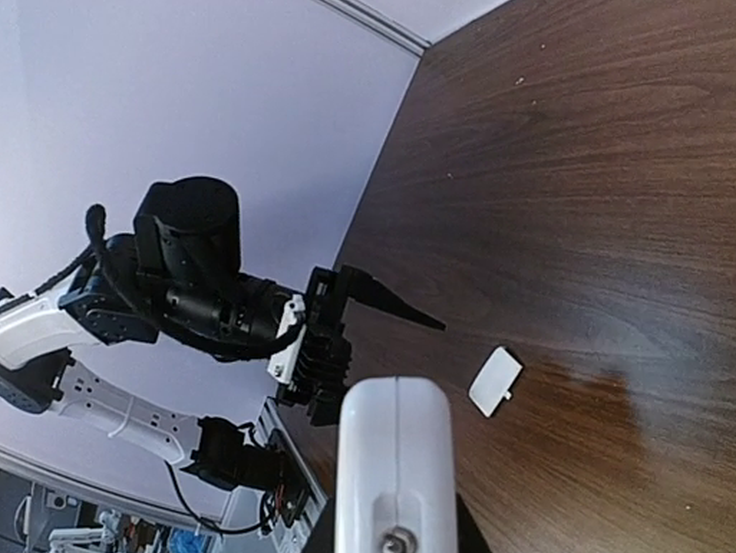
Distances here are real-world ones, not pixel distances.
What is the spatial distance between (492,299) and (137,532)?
1.47m

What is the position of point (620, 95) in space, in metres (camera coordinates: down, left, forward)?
(-0.149, -0.210, 0.348)

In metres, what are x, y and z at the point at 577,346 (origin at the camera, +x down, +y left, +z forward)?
(0.049, -0.143, 0.311)

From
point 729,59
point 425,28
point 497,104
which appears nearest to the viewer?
point 729,59

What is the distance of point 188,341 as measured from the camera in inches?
13.64

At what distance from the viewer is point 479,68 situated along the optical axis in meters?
0.60

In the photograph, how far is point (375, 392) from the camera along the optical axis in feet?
0.24

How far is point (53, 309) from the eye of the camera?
34.6cm

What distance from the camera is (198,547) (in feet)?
2.98

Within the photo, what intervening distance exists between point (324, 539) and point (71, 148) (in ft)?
2.68

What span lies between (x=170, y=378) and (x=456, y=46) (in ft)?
2.38

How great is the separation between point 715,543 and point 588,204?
0.26 m

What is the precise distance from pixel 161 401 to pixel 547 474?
2.261 ft

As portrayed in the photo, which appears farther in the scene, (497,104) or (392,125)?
(392,125)

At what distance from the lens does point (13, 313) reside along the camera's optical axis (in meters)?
0.37

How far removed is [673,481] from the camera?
209 mm

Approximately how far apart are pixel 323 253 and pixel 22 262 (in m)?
0.53

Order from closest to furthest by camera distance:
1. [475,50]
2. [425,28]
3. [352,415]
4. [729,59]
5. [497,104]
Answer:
[352,415] < [729,59] < [497,104] < [475,50] < [425,28]

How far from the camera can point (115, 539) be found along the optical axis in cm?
118.3

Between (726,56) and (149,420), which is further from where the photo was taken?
(149,420)

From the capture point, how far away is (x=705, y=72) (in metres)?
0.27

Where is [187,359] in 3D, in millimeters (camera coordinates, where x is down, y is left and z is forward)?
(144, 309, 789)

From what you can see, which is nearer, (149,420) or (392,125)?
(149,420)
